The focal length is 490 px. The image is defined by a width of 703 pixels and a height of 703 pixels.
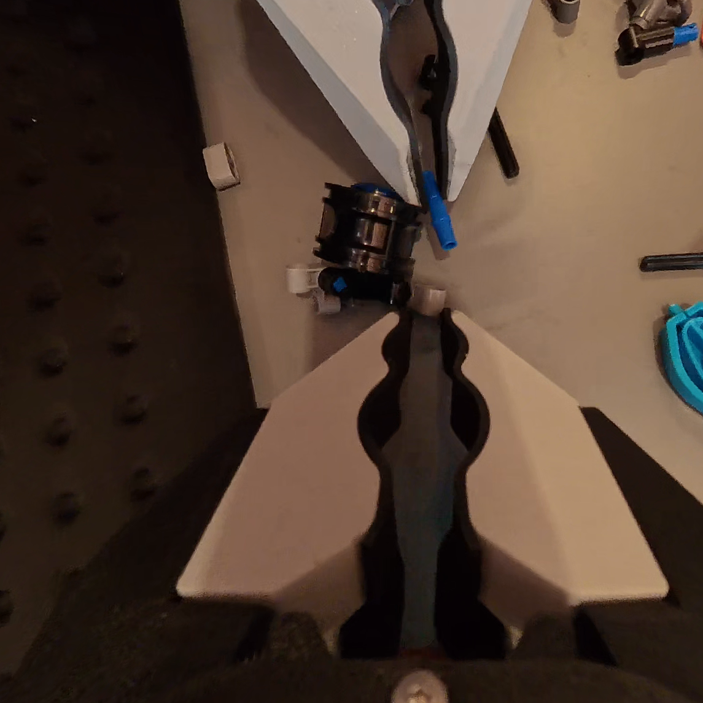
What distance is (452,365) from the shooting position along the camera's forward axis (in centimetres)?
12.4

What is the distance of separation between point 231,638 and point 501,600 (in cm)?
3.7

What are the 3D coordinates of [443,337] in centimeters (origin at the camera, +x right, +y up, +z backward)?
(2.5, 0.4, -12.7)

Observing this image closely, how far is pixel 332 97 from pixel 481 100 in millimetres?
35

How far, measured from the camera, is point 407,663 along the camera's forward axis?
0.170 ft

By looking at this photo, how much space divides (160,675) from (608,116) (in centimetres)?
18.1

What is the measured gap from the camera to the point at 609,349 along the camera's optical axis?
13.7cm

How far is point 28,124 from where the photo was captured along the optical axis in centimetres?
18.5

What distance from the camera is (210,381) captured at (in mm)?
153

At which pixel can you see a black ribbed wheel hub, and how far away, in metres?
[366,234], 0.137 metres

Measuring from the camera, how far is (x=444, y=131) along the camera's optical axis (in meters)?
0.12

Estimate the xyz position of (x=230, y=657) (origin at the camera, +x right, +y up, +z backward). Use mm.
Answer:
(-13, -35, -59)

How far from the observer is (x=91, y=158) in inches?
6.89

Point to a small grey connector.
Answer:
(430, 298)

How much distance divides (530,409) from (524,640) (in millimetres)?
44

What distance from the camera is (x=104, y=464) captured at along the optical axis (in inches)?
5.93
